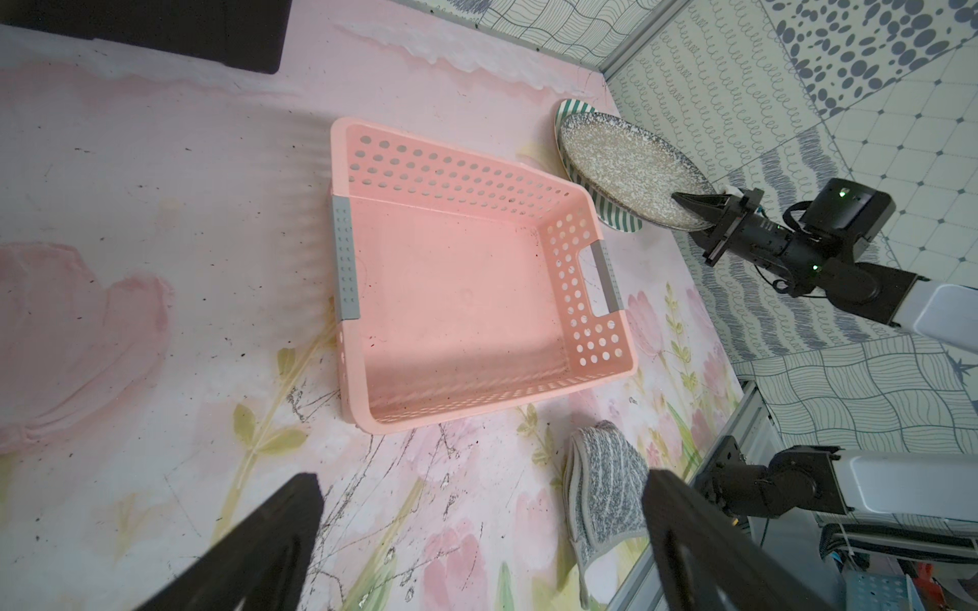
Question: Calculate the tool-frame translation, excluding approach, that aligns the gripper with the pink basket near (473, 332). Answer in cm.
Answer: Left: 0.8 centimetres and down: 10.1 centimetres

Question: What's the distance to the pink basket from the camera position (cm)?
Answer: 35.3 centimetres

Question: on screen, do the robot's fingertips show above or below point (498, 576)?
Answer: Above

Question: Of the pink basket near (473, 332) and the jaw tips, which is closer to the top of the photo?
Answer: The pink basket near (473, 332)

